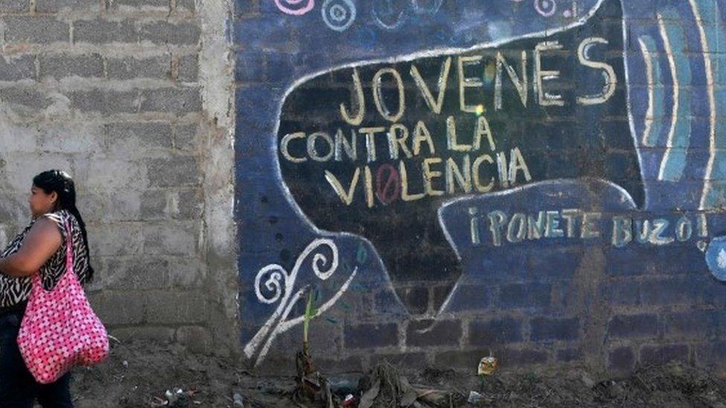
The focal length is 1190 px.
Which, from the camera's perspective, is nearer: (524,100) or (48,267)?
(48,267)

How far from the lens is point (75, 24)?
6.71 metres

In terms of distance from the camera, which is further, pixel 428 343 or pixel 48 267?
pixel 428 343

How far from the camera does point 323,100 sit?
23.1 feet

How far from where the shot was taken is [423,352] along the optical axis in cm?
729

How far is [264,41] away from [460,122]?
4.23ft

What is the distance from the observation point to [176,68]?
22.5 feet

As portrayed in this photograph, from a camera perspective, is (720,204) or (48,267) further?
(720,204)

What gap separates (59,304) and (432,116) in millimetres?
2818

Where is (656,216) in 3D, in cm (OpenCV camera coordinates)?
(187, 8, 759)

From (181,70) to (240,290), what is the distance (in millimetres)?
1325

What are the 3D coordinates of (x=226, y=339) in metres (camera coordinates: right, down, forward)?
(-0.80, 0.80, 7.01)

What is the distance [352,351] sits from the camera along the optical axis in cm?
719

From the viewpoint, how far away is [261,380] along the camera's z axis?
7.00 m

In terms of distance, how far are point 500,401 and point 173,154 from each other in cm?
246

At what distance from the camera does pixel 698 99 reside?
761 centimetres

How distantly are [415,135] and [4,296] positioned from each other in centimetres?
284

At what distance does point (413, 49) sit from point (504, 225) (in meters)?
1.22

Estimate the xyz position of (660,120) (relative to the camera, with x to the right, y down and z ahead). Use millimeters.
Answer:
(1887, -533, 7559)

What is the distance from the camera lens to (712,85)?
763 centimetres

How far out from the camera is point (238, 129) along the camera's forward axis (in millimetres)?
6945
